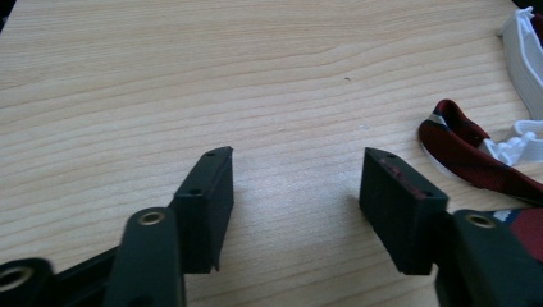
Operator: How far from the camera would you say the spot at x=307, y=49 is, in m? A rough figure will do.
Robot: 0.16 meters.
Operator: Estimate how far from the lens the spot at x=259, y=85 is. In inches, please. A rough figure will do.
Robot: 6 inches.
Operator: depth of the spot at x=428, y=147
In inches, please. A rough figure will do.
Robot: 5 inches.
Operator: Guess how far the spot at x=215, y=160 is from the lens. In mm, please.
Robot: 86 millimeters.
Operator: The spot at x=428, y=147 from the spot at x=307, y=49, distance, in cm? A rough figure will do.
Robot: 8 centimeters.
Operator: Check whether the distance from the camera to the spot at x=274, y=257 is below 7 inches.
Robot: Yep.
